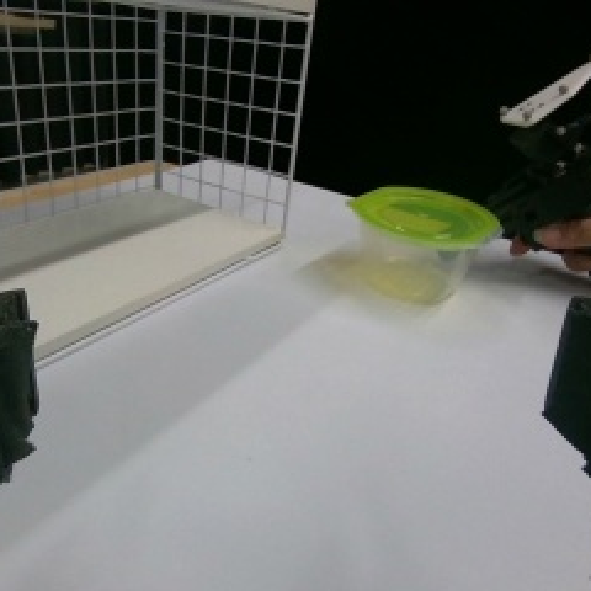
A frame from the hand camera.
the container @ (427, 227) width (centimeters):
8.7
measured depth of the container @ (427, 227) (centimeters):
41.3
